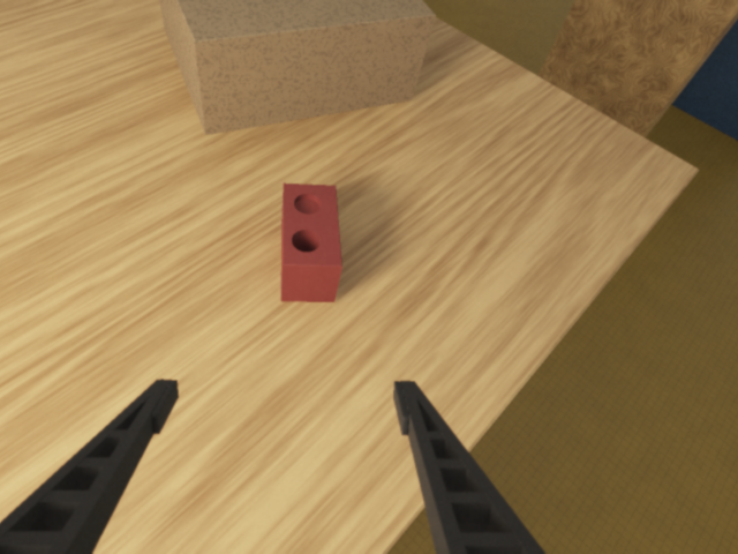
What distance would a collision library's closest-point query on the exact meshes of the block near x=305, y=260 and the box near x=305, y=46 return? 0.113 m.
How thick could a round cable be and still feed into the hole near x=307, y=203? 0.019 m.
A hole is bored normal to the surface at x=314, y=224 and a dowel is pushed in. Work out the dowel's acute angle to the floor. 89 deg.
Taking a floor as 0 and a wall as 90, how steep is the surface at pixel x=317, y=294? 90 deg.
